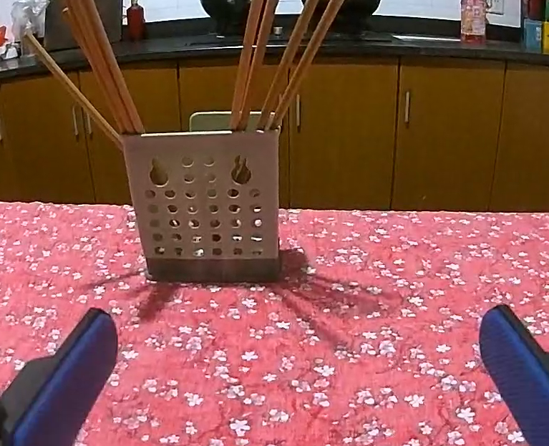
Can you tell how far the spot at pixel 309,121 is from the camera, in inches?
It's about 58.3 in away.
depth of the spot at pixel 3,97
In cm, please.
Depth: 144.0 cm.
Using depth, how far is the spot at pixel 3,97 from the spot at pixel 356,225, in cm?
Around 157.4 cm.
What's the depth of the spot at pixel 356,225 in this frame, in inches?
Somewhere near 19.7 in.
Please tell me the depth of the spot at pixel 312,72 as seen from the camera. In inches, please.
I'd say 55.3 in.
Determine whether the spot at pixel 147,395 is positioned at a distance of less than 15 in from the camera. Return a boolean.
True
